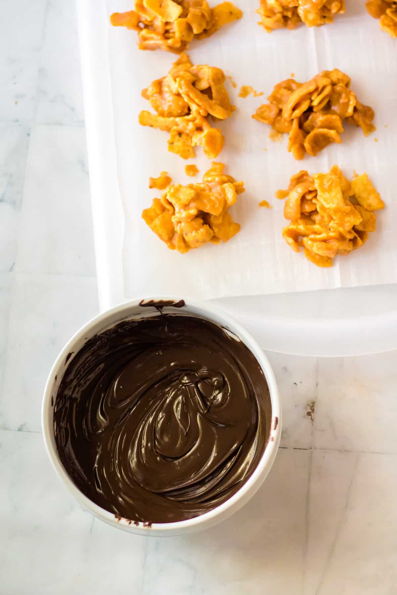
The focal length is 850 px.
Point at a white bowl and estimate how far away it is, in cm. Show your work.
Position in the image: (213, 513)
Edges: (75, 333), (247, 501)
Span in pixels = sqrt((247 - 75)**2 + (501 - 333)**2) = 240 px
True span ~ 12.5 cm
Distance = focal length * true span / span in pixels = 850 * 12.5 / 240 = 44.3 cm
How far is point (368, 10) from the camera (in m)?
0.565
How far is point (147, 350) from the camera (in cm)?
48.5
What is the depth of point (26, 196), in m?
0.572
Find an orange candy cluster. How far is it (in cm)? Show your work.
Position in the image: (314, 111)
Edges: (254, 118), (370, 107)
Span in pixels = sqrt((370 - 254)**2 + (118 - 107)**2) = 117 px
True span ~ 7.5 cm
Distance = focal length * true span / span in pixels = 850 * 7.5 / 117 = 54.5 cm
